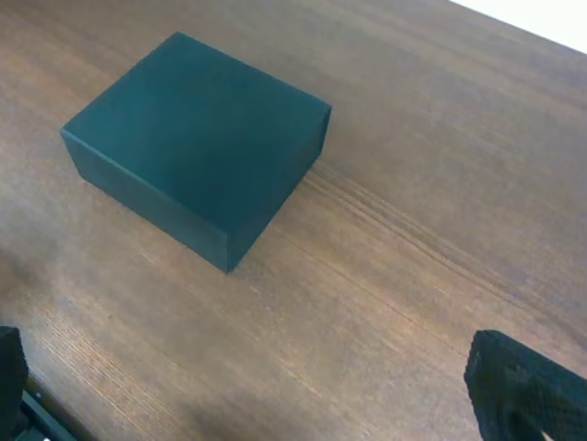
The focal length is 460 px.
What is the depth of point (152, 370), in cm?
40.6
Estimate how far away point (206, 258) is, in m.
0.458
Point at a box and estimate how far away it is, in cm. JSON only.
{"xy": [194, 142], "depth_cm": 44.1}
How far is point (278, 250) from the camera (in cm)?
47.1
